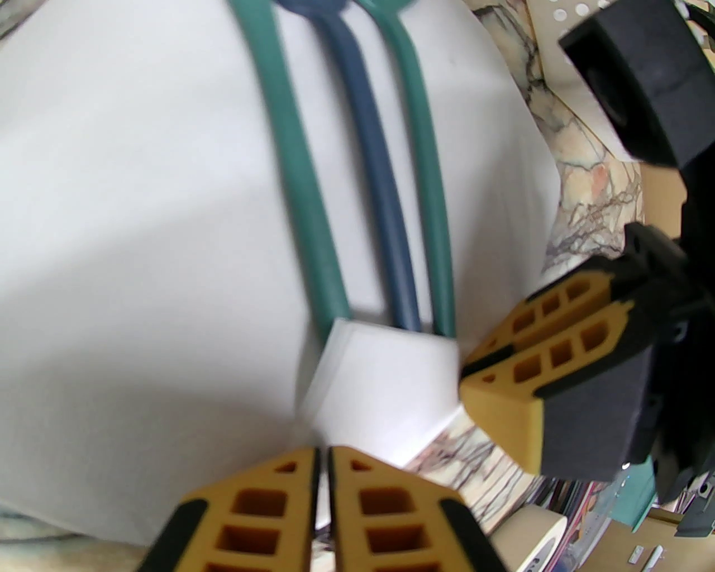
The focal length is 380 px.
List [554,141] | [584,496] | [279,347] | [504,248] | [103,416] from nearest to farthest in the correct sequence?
1. [103,416]
2. [279,347]
3. [504,248]
4. [554,141]
5. [584,496]

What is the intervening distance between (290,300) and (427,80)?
0.078 metres

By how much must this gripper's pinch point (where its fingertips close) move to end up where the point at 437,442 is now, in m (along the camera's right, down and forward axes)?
(0.047, 0.017, 0.032)

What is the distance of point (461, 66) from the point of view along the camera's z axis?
10.9 centimetres

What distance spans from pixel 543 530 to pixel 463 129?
24.9 centimetres

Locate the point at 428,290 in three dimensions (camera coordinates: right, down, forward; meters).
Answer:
(0.030, 0.004, 0.105)

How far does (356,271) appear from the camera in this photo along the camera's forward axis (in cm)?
9.2

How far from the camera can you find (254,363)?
0.079 metres

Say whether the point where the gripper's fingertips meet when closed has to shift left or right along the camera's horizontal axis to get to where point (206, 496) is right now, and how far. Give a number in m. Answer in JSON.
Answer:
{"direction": "left", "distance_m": 0.018}

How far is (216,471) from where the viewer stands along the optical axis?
0.076m

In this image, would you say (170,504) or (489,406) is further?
(489,406)

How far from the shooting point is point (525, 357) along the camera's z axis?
0.099 metres

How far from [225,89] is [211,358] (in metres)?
0.057

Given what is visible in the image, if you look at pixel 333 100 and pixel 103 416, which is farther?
pixel 333 100

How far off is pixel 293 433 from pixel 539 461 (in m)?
0.076

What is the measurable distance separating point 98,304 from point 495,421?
0.366 feet

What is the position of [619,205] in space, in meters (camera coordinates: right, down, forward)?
(0.281, -0.066, 0.261)

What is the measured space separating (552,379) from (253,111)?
99mm

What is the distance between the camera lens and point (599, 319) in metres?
0.083

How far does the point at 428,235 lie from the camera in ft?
0.333

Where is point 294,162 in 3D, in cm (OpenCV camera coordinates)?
(-0.7, -2.4, 7.6)

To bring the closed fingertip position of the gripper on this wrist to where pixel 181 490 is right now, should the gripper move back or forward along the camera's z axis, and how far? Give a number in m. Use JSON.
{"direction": "back", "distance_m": 0.020}

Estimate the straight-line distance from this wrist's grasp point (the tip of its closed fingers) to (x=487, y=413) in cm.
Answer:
5.8

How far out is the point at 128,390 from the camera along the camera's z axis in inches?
2.53

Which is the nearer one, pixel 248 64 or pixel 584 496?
pixel 248 64

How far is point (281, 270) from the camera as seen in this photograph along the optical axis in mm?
81

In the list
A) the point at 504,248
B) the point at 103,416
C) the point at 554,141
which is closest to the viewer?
the point at 103,416
